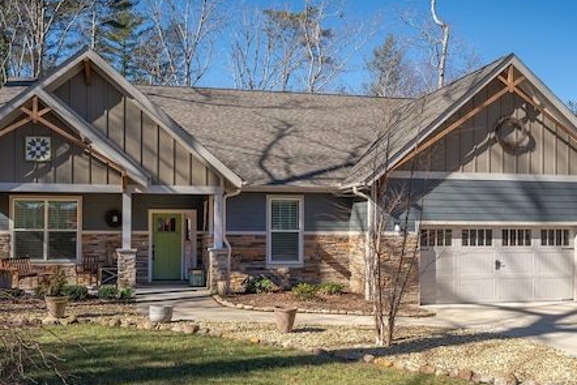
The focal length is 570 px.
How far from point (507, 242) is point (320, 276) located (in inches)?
187

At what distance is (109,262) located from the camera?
593 inches

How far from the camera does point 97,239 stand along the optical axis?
15.1m

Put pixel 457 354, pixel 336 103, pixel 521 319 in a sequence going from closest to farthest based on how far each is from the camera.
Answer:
pixel 457 354, pixel 521 319, pixel 336 103

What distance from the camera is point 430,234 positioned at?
13899 millimetres

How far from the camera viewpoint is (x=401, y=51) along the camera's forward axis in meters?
35.2

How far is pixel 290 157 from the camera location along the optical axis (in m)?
16.0

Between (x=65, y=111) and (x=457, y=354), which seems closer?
(x=457, y=354)

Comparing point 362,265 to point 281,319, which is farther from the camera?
point 362,265

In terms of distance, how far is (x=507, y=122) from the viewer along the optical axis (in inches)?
557

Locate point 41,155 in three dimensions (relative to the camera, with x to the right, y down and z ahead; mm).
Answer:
(-5544, -819, 12490)

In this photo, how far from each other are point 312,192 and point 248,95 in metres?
6.40

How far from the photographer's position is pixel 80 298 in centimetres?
1215

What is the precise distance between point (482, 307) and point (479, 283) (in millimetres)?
737

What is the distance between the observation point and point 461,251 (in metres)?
14.1

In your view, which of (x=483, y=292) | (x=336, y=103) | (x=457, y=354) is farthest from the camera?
(x=336, y=103)

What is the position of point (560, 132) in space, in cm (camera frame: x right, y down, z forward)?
(679, -149, 1454)

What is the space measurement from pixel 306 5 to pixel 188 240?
20410 mm

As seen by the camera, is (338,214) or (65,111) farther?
(338,214)

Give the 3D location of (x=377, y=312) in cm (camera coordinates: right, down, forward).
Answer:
(141, 190, 892)

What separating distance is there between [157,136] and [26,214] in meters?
4.51

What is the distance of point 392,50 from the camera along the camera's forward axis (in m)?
35.5

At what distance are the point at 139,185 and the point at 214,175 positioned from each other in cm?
182
